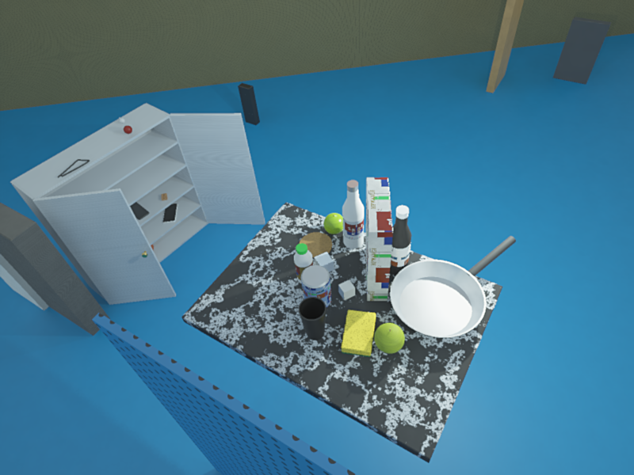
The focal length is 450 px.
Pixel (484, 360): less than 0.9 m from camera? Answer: No
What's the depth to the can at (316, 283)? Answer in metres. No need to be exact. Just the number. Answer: 1.1
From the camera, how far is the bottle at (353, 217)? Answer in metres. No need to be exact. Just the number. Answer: 1.3
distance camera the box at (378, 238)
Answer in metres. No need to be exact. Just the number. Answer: 1.0
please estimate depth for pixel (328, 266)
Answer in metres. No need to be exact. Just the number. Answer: 1.3
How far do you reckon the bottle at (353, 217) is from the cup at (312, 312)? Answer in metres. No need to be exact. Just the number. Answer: 0.3
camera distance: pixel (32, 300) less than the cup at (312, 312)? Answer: No
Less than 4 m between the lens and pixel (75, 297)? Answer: Yes
